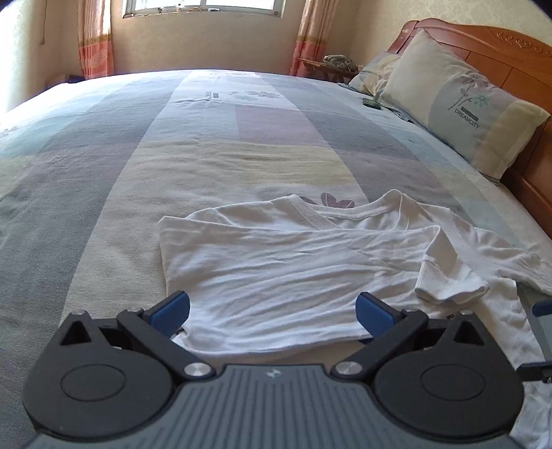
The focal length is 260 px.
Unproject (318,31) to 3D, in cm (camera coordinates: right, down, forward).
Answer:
(38.4, -170.7, 165.7)

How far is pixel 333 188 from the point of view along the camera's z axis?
0.356 m

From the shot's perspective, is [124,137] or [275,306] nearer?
[275,306]

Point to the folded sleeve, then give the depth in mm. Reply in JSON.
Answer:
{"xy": [294, 272], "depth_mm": 231}

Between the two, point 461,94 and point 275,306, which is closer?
point 275,306

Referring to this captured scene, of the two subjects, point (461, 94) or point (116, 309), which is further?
point (461, 94)

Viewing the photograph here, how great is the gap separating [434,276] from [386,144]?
15.69 inches

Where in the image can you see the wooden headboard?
(518, 55)

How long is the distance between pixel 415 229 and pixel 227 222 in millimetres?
245

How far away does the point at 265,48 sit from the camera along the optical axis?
6.017 feet

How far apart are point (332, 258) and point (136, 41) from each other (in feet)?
7.984

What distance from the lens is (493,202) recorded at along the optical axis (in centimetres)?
46.7

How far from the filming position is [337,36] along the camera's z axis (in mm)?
1780

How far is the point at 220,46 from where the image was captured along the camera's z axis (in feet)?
5.741

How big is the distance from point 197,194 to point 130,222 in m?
0.088

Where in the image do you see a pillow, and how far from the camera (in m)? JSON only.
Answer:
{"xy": [459, 104], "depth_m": 0.610}

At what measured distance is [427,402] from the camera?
0.137ft

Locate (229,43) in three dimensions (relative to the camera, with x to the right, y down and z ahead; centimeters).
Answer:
(-38.0, -163.0, 174.7)

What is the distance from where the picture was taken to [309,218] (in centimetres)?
29.3

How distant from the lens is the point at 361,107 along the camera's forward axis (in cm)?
84.1
